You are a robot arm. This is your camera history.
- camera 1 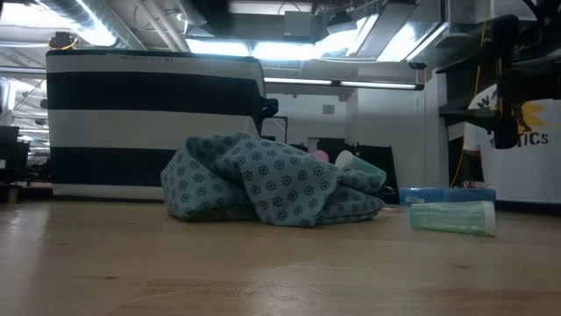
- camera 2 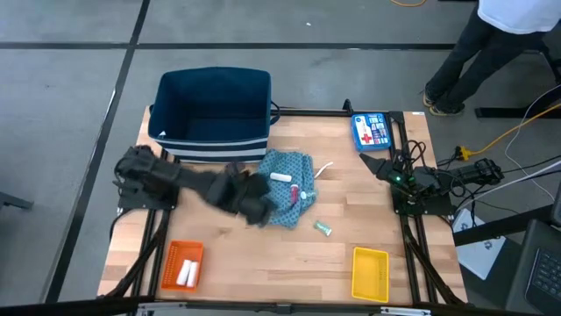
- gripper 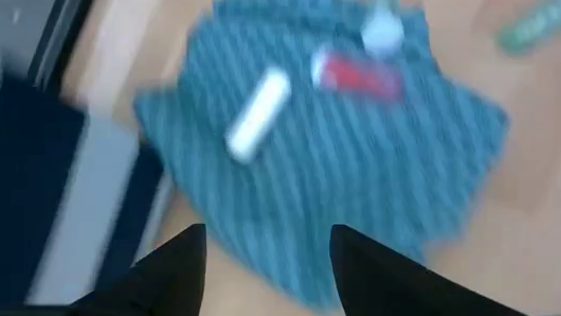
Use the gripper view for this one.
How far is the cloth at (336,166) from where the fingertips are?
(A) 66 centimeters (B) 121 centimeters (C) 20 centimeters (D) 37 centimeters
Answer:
(C)
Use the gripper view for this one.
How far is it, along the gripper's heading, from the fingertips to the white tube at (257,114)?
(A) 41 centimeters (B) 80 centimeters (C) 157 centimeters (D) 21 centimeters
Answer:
(D)
